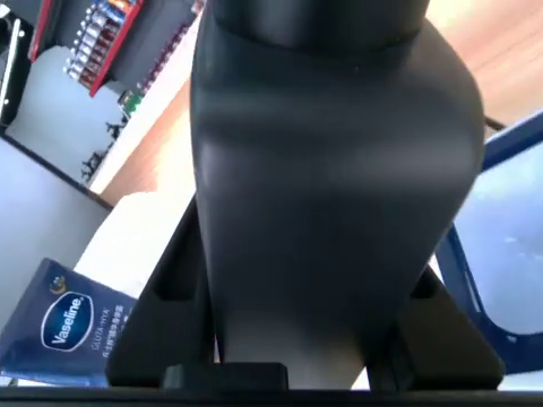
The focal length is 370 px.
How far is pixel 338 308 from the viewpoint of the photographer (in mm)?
68

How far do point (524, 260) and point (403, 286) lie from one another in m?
0.101

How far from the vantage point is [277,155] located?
1.76 inches

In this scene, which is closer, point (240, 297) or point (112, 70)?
point (240, 297)

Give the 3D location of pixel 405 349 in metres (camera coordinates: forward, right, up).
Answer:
(0.073, 0.026, -0.029)

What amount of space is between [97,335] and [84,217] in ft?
1.391

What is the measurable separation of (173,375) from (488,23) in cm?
36.4

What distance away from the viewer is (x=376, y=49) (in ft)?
0.154

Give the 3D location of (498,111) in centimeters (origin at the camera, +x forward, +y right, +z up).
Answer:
(26.7, 16.2, 6.6)

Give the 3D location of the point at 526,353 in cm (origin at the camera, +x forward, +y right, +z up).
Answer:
(12.6, 8.6, -5.0)

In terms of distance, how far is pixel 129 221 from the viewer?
1.003ft

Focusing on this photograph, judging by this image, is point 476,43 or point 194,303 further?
point 476,43

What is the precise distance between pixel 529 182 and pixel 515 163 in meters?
0.012

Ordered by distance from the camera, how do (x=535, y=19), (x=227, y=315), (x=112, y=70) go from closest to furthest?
(x=227, y=315)
(x=535, y=19)
(x=112, y=70)

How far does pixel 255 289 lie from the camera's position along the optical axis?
63 millimetres

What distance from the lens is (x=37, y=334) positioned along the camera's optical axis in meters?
0.232

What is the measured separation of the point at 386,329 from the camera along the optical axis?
75 millimetres

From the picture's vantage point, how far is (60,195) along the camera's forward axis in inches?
23.03

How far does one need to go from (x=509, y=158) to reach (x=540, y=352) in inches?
3.03

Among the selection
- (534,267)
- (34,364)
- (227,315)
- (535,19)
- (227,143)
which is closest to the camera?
(227,143)

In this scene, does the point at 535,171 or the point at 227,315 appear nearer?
the point at 227,315

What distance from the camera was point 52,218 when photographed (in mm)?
620

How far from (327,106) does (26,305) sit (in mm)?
272
